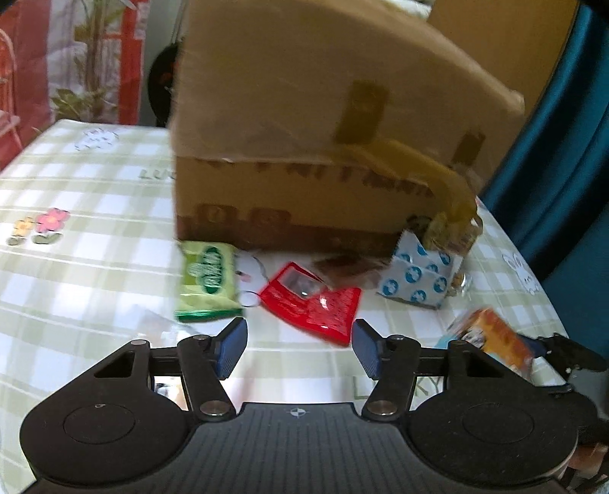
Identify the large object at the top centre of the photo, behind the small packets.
It is a brown cardboard box with tape on it.
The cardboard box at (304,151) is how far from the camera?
17.9 centimeters.
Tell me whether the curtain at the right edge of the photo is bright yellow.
No, the curtain at the right edge is dark blue-teal.
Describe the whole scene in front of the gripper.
A black two-fingered gripper reaches over a table covered with a pale green and white checked cloth. Several small packets, including green, red, and white-and-blue ones, lie in front of a large brown cardboard box. A blue-teal curtain hangs on the right, and a colourful printed backdrop is visible at the upper left.
